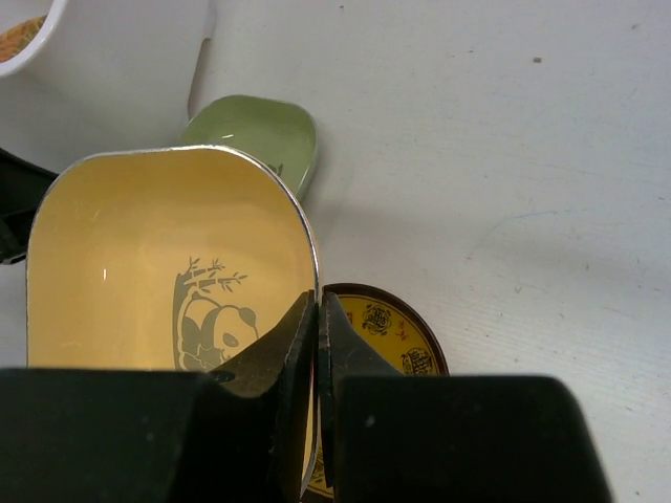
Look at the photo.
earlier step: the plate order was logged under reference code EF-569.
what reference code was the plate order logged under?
the plate order was logged under EF-569.
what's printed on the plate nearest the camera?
it has a grey drawing of a panda next to some bamboo.
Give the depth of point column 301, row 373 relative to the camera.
8.0 centimeters
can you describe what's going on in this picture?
a dark gripper is at the edge of a yellow-orange plate with a panda drawing, above a pale, slightly marked tabletop. behind it there's a small green dish and a round yellow and black piece with dark patterns. part of a white container with something orange-brown in it shows in the top left corner.
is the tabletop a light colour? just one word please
yes
